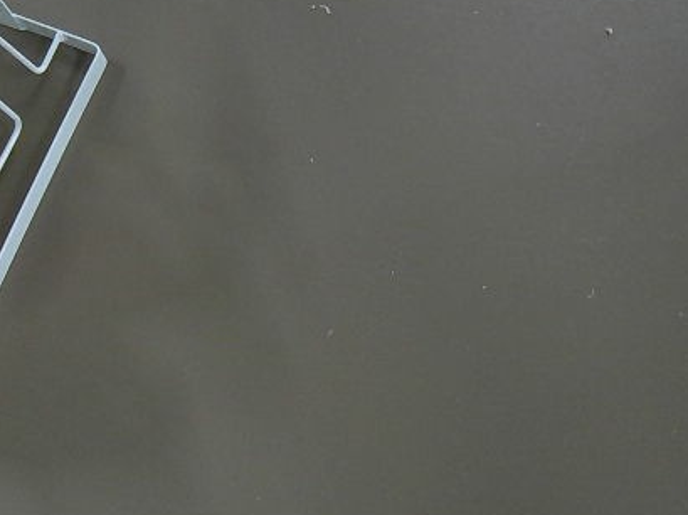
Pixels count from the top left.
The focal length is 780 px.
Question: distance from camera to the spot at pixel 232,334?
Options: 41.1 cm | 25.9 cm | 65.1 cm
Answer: 41.1 cm

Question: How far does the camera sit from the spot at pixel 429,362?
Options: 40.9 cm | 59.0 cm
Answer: 40.9 cm

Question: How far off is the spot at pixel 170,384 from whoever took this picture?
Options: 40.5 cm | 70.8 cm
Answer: 40.5 cm

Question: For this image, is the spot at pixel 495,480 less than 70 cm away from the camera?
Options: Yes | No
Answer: Yes

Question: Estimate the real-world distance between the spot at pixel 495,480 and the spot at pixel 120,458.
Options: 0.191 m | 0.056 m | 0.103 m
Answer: 0.191 m

